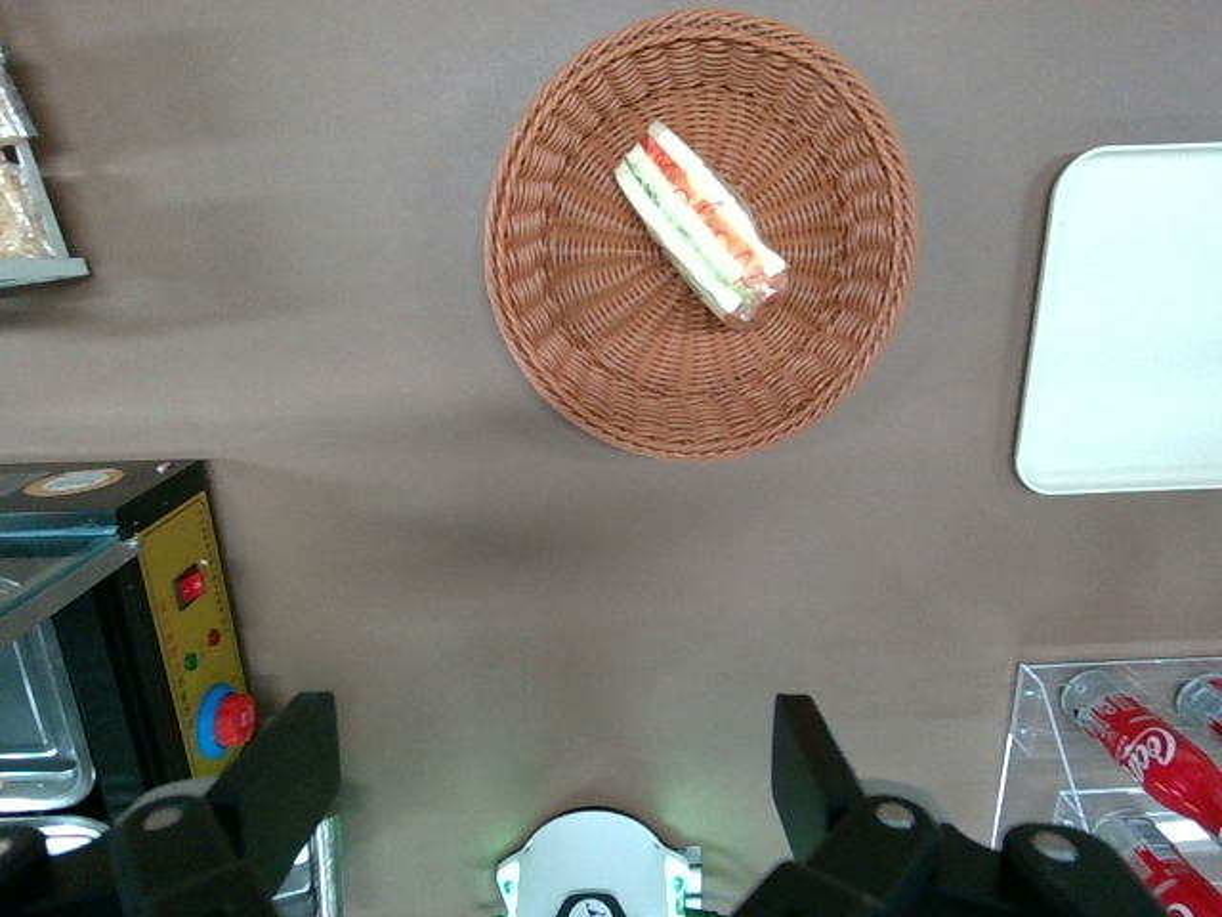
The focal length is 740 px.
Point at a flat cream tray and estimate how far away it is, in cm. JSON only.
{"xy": [1127, 325], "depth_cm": 57.4}
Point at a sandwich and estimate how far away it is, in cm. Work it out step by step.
Location: (699, 220)
Opposite edges: (664, 250), (734, 196)
Span in pixels = sqrt((734 - 664)^2 + (250 - 196)^2) = 88 px
Actual span ≈ 5.3 cm
Distance from the camera = focal length * actual span / span in pixels = 740 * 5.3 / 88 = 44.6 cm
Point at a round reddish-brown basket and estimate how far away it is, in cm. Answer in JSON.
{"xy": [573, 325], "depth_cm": 56.1}
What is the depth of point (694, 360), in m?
0.572
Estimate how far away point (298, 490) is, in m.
0.610
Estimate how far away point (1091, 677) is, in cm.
66.6
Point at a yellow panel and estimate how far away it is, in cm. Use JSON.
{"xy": [180, 595], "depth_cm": 55.2}
